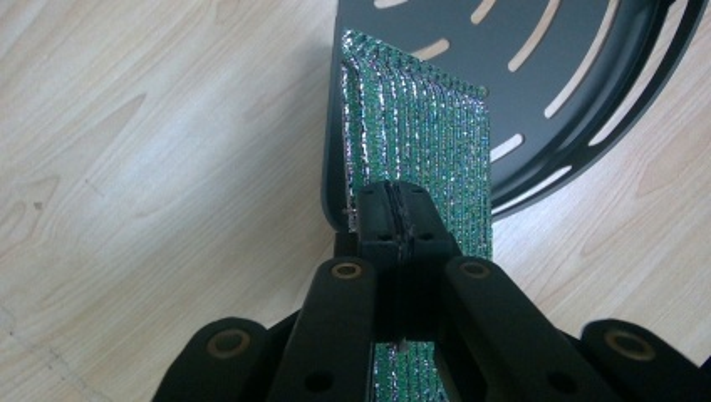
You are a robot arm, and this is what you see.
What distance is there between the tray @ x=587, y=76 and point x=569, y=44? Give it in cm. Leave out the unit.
2.5

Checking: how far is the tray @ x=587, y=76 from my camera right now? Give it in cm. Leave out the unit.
24.8

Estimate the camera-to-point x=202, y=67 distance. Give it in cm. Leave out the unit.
22.7

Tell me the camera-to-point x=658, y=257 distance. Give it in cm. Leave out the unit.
25.8

